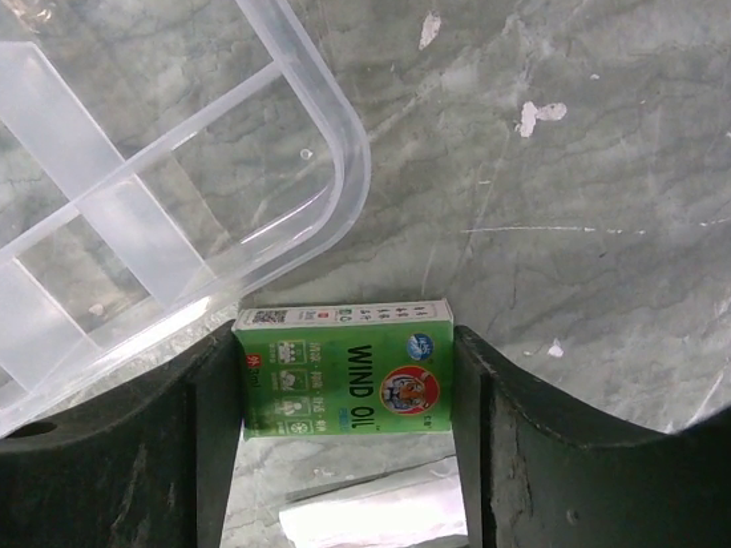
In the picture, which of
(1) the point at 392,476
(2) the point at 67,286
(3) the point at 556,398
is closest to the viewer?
(3) the point at 556,398

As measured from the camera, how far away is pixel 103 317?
5.99 inches

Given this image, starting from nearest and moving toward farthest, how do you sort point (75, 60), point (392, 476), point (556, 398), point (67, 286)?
1. point (556, 398)
2. point (75, 60)
3. point (67, 286)
4. point (392, 476)

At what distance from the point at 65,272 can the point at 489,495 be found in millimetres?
130

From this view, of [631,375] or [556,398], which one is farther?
[631,375]

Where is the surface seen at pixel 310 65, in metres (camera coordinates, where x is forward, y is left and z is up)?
(0.123, 0.013, 0.049)

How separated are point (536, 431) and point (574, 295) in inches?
3.30

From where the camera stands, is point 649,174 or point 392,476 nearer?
point 649,174

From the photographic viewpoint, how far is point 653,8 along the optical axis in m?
0.12

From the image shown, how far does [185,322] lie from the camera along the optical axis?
15.2 centimetres

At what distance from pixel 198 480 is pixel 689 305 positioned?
0.445 ft

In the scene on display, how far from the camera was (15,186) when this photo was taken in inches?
5.38

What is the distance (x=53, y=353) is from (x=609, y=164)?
0.17 metres

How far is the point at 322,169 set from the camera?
133 mm

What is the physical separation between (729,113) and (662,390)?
0.267ft

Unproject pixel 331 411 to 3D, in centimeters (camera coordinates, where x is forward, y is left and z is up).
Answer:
(13.1, 0.8, -3.4)

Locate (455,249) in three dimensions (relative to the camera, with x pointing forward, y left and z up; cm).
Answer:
(14.1, -2.4, 0.7)

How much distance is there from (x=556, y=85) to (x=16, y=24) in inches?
5.01

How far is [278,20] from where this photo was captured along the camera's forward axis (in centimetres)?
11.9

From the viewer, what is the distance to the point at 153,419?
8.1 cm

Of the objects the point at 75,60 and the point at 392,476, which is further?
the point at 392,476

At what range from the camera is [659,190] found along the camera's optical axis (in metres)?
0.13

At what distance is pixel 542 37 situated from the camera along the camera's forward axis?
0.390 ft
